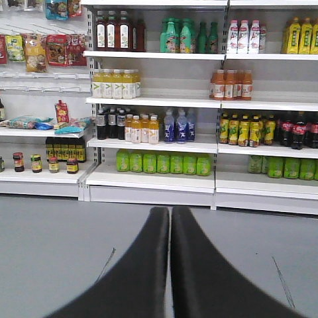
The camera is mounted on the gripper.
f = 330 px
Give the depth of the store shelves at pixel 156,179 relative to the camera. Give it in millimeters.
2256 millimeters
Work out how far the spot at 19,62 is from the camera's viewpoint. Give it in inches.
94.9 inches
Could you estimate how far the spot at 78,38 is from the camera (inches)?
89.9 inches
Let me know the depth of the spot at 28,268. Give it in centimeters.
160.7 centimeters
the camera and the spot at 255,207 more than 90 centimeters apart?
Yes
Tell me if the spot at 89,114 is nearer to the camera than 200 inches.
Yes
